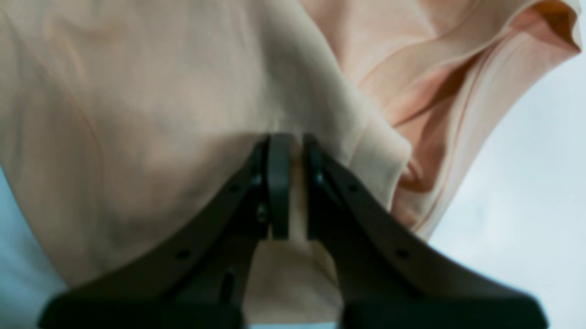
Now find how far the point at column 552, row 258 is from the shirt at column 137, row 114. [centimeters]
23.2cm.

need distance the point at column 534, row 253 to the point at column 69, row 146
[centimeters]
25.1cm.

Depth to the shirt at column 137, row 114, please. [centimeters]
11.9cm.

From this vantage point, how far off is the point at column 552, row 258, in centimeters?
13.6cm.

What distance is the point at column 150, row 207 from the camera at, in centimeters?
12.3cm.

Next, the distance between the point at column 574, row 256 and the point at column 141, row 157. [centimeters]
23.6cm.

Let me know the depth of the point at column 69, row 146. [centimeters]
12.2cm.

